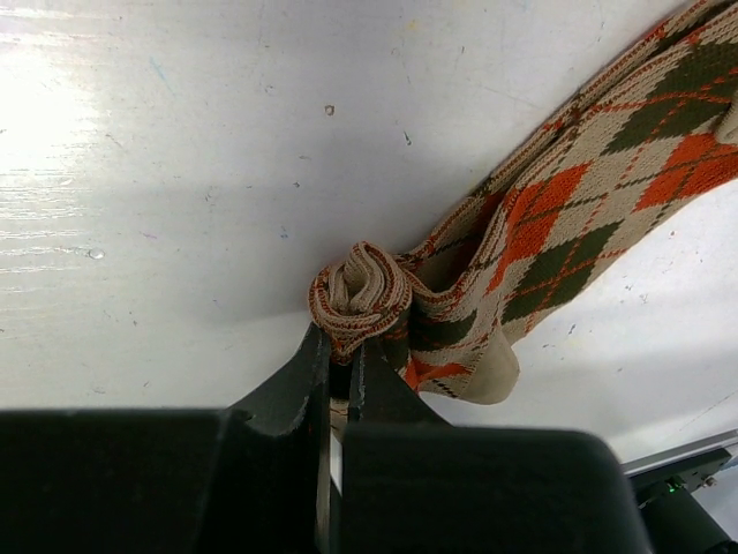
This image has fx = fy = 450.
Q: What's the as-the-crow-flies distance from the spot at (66,216) to the spot at (641,40) (cm)?
A: 17.3
Q: Looking at this photo, what's the depth of the spot at (585,193) (cm)?
A: 16.1
Q: Order the spot at (735,207) and the spot at (66,216) by distance to the camera: which is closest?
A: spot at (66,216)
Q: farther from camera: the spot at (599,255) than the spot at (641,40)? Reply YES or NO.
A: YES
Q: How much distance separates the camera from the spot at (497,185) (cm)?
A: 15.1
Q: From the camera, how far is the spot at (699,240) (cm)?
A: 21.7
Q: Calculate the distance from the spot at (735,207) to the spot at (599,255). Measure in cm.
A: 8.5
Q: Could you tell me how far apart the spot at (585,193) and the spot at (699,240) really are (cm)?
A: 10.1
